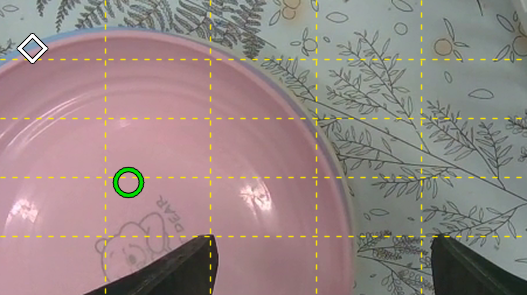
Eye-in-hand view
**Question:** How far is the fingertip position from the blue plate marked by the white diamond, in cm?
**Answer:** 15.5 centimeters away.

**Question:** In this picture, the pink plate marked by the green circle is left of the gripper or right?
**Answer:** I'd say left.

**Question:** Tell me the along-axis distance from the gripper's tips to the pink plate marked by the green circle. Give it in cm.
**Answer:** Approximately 5.7 centimeters.

